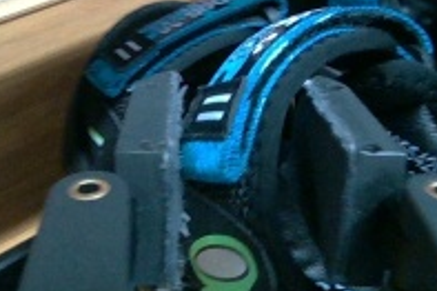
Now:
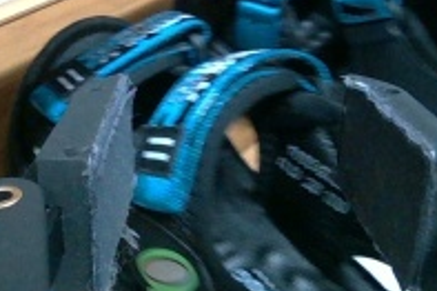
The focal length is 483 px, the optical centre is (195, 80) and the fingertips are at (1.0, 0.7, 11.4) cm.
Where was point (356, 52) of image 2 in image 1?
out of view
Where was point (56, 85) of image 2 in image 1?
[113, 57]
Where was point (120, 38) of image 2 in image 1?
[187, 10]
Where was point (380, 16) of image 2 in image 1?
out of view
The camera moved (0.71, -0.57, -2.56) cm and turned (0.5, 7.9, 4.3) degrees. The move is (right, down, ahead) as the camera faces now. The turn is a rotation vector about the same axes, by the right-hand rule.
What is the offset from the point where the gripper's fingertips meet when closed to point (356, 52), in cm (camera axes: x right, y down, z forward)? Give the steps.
In image 1: out of view, so can't triangulate
Depth by eye ≈ 18.3 cm
Right of the camera = (x - centre x) · depth / focal length = (356 - 195) · 18.3 / 483 = 6.1 cm
Down from the camera = (y - centre y) · depth / focal length = (52 - 80) · 18.3 / 483 = -1.1 cm
Offset = (right, down, depth) - fingertips = (6.1, -1.1, 18.3) - (1.0, 0.7, 11.4) = (5.1, -1.8, 6.9) cm
Between the fingers? no
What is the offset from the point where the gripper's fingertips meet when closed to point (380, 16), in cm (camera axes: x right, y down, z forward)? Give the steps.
In image 1: out of view, so can't triangulate
Depth by eye ≈ 17.3 cm
Right of the camera = (x - centre x) · depth / focal length = (380 - 195) · 17.3 / 483 = 6.6 cm
Down from the camera = (y - centre y) · depth / focal length = (16 - 80) · 17.3 / 483 = -2.3 cm
Offset = (right, down, depth) - fingertips = (6.6, -2.3, 17.3) - (1.0, 0.7, 11.4) = (5.6, -3.0, 5.9) cm
Between the fingers? no
